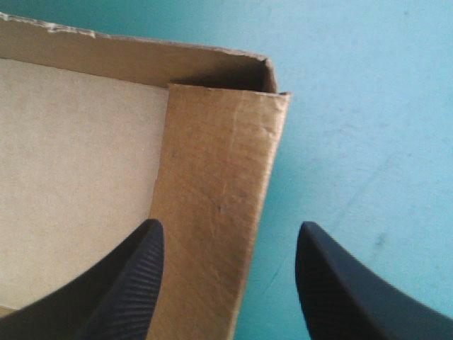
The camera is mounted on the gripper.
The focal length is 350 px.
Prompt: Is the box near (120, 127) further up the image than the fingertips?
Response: Yes.

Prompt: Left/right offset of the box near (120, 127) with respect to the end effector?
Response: 7.1cm left.

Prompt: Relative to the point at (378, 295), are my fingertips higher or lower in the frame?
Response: Higher.

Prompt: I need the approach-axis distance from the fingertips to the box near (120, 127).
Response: About 12.0cm.

